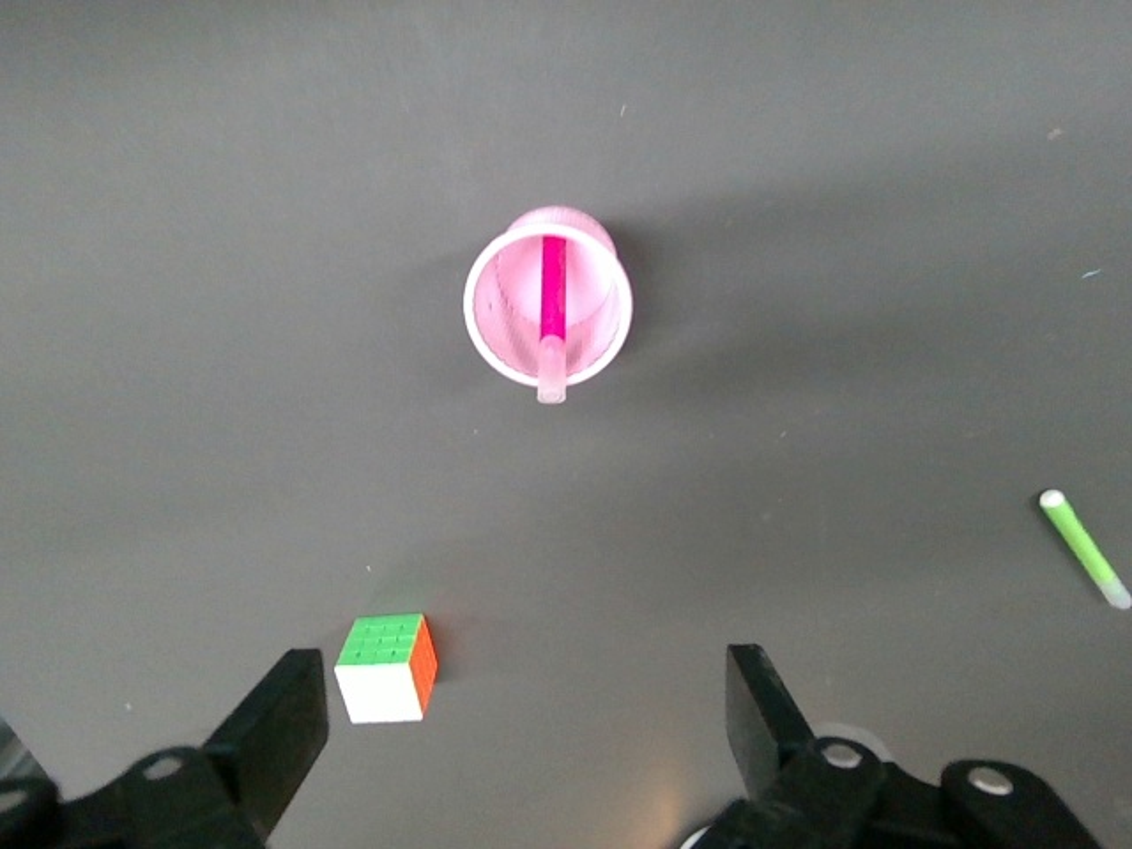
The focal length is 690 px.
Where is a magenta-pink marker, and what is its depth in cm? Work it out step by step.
Pixel: (549, 299)
Edges: (485, 358), (614, 248)
Apparent span = √((614 - 485)² + (358 - 248)²) = 170 px
Real span ≈ 9.4 cm
Distance from the camera = focal length · real span / apparent span = 690 · 9.4 / 170 = 38.2 cm
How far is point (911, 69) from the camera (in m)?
0.40
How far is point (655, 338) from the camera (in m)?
0.47
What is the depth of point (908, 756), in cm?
63.7
